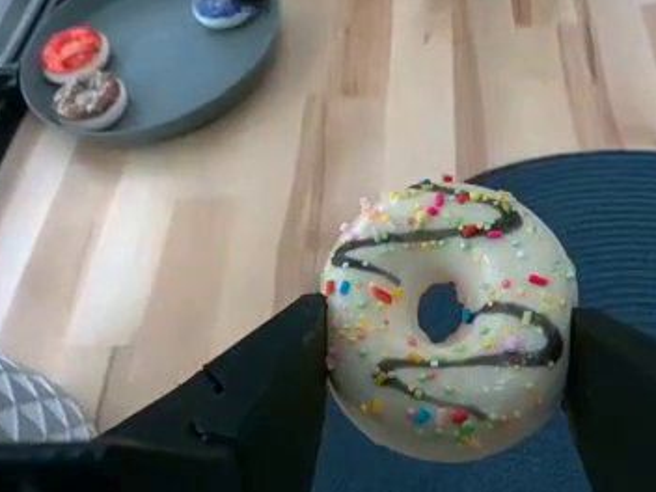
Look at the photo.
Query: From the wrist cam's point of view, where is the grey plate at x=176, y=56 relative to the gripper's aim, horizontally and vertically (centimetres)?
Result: 17.3 cm to the left and 1.7 cm up
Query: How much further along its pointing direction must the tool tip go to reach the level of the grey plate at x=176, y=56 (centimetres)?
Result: about 36.3 cm
